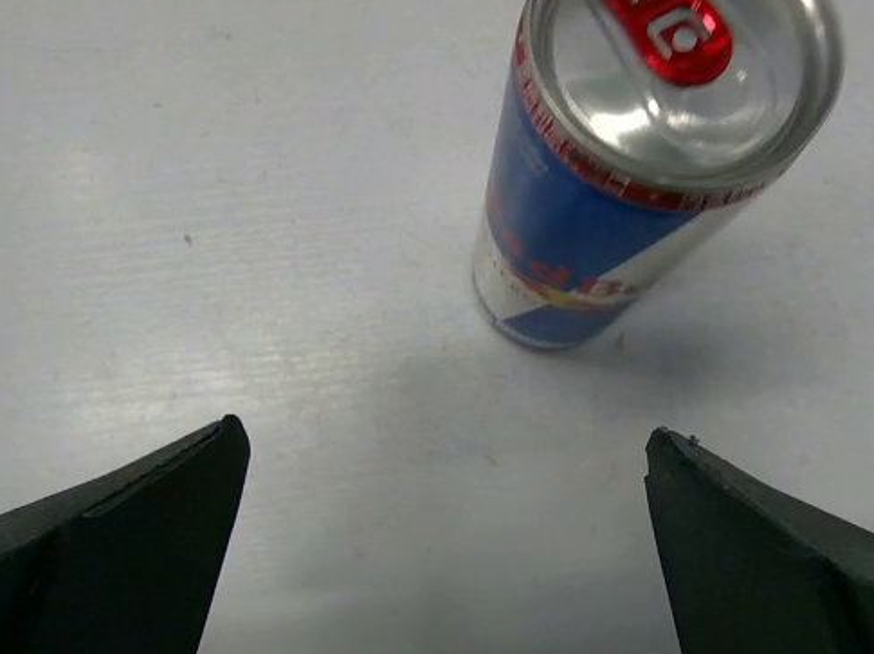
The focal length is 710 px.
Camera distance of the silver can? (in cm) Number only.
10.9
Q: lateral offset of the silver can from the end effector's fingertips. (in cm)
right by 3.7
